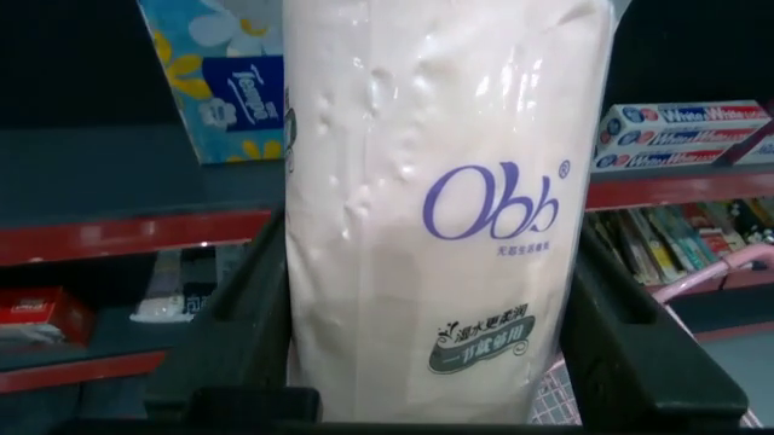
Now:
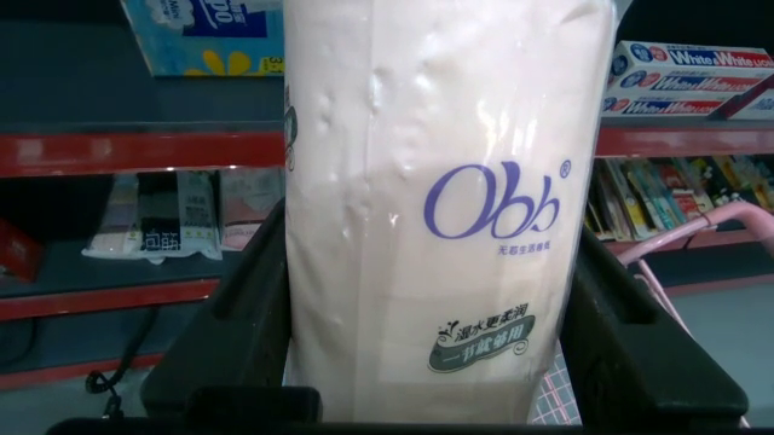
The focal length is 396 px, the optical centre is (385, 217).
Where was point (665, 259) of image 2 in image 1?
[700, 301]
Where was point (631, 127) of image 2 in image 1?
[636, 179]
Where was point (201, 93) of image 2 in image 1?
[241, 176]
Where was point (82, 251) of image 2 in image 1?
[130, 317]
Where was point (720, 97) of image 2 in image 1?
[719, 146]
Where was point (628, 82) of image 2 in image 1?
[625, 141]
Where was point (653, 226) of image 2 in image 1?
[682, 268]
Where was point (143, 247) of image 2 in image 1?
[184, 310]
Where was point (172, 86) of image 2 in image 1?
[216, 172]
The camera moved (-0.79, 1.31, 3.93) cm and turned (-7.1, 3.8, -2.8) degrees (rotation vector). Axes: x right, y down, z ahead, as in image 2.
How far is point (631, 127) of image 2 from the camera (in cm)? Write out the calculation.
Same point in image 1: (636, 179)
Lens distortion: small
Corrected for the turn = (636, 179) rotated by (7.1, -3.8, 2.8) degrees = (607, 143)
Disparity in x = 607 - 631 = -24 px
Pixels from centre = 607 - 385 = 222 px
Depth = (focal length * move right - pixels from centre * move ahead) / disparity = (396 * (-0.79) - 222 * 3.93) / (-24) = (-312.84 - 872.46) / (-24) = -1185.3 / (-24) = 49.4 cm
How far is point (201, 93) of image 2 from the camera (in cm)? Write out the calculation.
Same point in image 1: (241, 176)
Lens distortion: small
Corrected for the turn = (241, 176) rotated by (7.1, -3.8, 2.8) degrees = (210, 116)
Disparity in y = 116 - 93 = 23 px
Pixels from centre = 116 - 217 = -101 px
Depth = (focal length * move down - pixels from centre * move ahead) / disparity = (396 * 1.31 - (-101) * 3.93) / 23 = (518.76 - (-396.93)) / 23 = 915.69 / 23 = 39.8 cm
